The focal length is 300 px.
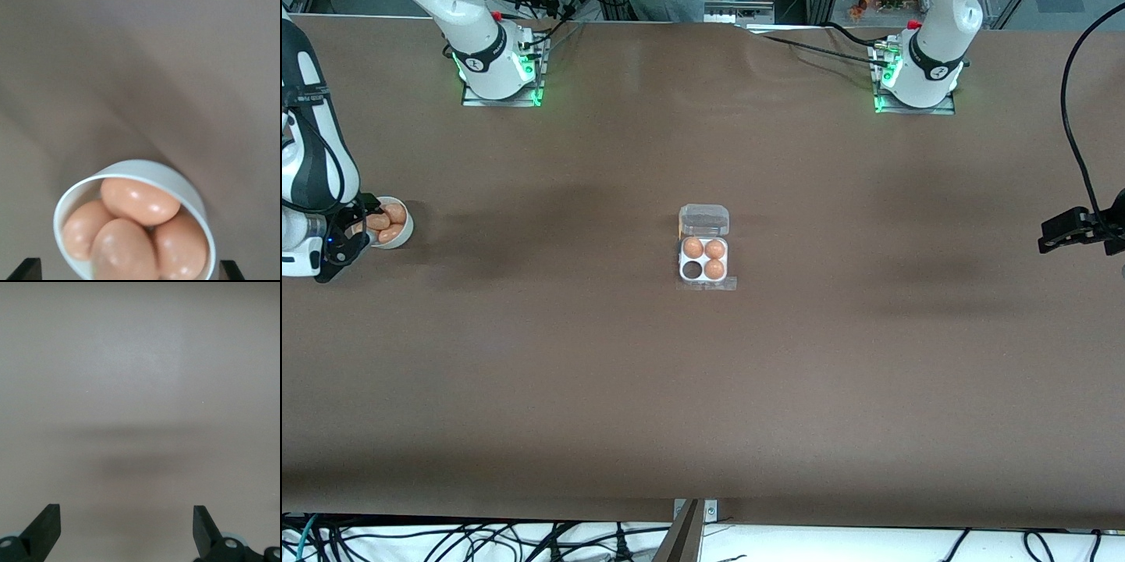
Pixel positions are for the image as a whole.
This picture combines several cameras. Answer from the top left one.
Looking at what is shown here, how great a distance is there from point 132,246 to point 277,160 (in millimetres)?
114

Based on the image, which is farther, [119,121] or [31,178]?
[31,178]

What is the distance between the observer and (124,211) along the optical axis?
20.7 centimetres

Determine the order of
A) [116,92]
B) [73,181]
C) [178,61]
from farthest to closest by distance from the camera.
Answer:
1. [73,181]
2. [116,92]
3. [178,61]

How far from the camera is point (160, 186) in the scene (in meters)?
0.192

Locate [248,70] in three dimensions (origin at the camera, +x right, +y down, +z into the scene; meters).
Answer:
(0.068, -0.043, 0.187)

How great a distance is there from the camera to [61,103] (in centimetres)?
23.6

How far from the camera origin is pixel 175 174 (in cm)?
22.3

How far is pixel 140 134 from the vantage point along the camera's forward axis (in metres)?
0.227

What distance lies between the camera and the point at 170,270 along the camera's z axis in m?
0.203

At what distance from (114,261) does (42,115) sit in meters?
0.127

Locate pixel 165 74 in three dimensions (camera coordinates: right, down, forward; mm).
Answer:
(17, -43, 204)

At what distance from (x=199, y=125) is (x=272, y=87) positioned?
0.053 metres

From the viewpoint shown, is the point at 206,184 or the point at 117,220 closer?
the point at 117,220

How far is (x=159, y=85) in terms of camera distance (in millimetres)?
208

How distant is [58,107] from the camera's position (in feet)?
0.780

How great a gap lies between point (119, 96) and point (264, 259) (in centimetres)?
17.6
